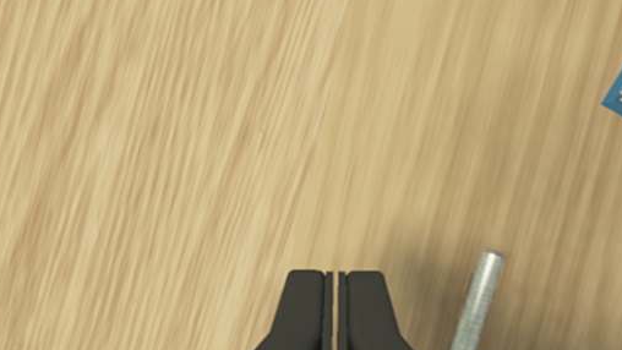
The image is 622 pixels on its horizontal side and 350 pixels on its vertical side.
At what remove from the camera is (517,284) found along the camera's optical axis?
0.22 metres

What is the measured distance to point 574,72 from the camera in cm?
21.2

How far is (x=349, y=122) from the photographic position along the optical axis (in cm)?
22.4

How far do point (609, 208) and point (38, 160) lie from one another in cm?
23.7

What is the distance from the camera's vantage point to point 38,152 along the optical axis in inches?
9.52

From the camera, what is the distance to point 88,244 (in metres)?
0.24

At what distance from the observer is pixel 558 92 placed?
0.698ft

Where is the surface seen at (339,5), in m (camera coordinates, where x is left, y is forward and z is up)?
(-0.012, 0.223, 0.068)

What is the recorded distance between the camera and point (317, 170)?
0.23 metres

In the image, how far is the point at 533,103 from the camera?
8.42 inches

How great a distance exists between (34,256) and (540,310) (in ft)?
0.70

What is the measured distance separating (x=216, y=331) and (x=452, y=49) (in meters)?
0.15

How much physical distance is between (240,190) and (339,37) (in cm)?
7.5

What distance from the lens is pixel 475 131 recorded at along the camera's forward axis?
0.22 m

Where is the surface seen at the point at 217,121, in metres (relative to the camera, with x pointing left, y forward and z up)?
(0.039, 0.231, 0.022)

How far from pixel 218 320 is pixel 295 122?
89mm

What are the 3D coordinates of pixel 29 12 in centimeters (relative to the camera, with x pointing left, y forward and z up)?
(11.9, 24.1, 6.9)
